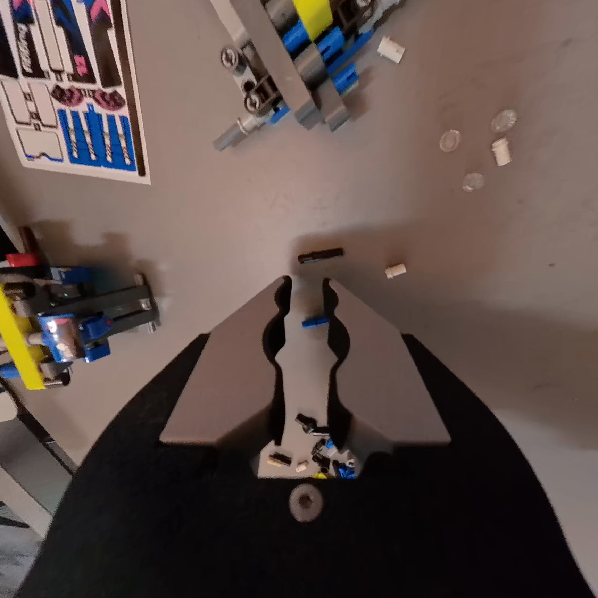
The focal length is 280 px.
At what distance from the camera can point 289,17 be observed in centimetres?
9.0

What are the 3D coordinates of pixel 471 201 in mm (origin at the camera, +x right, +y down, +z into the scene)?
(81, -45, 129)

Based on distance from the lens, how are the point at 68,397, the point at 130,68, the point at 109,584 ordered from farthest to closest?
1. the point at 68,397
2. the point at 130,68
3. the point at 109,584

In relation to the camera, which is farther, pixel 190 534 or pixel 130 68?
pixel 130 68

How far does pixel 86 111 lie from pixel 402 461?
0.206 m

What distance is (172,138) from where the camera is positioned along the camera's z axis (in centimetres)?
14.7

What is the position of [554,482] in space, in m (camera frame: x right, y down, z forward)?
(0.176, 0.127, 0.181)

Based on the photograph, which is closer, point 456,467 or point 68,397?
point 456,467

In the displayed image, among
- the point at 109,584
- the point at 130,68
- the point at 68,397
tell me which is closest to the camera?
the point at 109,584

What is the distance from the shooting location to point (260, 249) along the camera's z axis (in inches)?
6.30

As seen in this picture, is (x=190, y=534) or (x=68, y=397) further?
(x=68, y=397)

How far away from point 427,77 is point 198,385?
0.476 ft

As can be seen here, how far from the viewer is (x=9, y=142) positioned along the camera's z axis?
16.5cm

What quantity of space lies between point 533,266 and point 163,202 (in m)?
0.196

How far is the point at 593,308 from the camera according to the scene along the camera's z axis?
135 mm

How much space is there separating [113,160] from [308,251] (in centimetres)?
11.5

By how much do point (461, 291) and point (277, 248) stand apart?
102mm

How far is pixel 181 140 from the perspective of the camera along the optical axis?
0.146m

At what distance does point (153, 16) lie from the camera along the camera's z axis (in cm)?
12.9

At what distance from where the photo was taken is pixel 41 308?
139 mm

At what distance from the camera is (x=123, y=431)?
0.066 metres

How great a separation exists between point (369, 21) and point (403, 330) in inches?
5.35

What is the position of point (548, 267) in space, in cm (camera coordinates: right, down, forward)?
(12.2, -1.5, 13.3)
